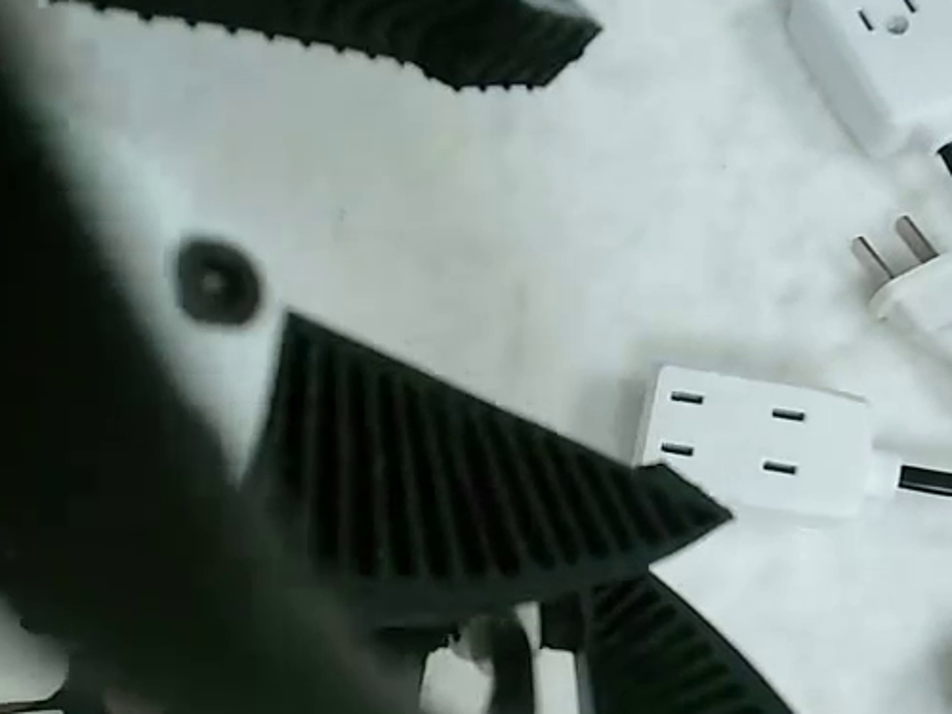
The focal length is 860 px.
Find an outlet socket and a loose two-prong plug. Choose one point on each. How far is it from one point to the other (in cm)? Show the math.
Outlet socket: pixel (756, 447), depth ~ 18.3 cm
Loose two-prong plug: pixel (920, 285), depth ~ 20.5 cm
Difference across the image ~ 5.8 cm
Depth difference = 20.5 - 18.3 = 2.2 cm
Total distance = sqrt(difference across the image**2 + depth difference**2) = sqrt(5.8**2 + 2.2**2) = 6.2 cm
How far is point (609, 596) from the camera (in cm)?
11.6
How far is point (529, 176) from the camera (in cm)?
22.8
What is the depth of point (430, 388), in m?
0.075
